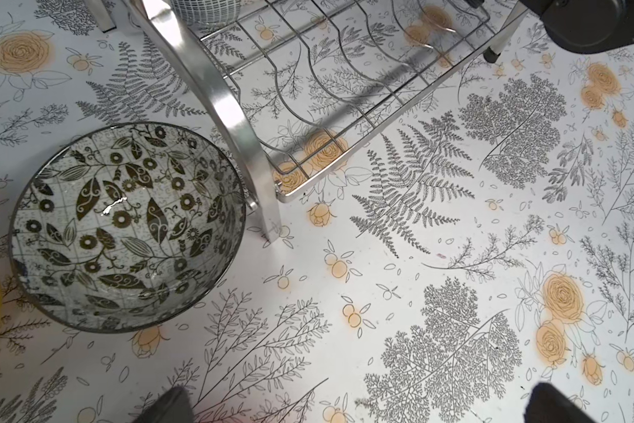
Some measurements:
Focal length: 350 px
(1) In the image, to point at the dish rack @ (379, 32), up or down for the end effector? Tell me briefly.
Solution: The answer is up.
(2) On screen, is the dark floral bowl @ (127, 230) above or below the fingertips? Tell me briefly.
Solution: The dark floral bowl @ (127, 230) appears above the fingertips in the photo.
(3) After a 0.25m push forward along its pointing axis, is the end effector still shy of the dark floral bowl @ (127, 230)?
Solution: no
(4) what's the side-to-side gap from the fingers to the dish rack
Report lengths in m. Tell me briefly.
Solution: Maybe 0.026m right.
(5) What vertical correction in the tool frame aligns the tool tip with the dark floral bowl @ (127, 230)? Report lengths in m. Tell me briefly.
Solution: Go 0.034m down.
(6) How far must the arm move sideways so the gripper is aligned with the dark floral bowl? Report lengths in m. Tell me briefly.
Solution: 0.157m left, approximately.
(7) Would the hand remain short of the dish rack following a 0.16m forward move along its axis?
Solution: yes
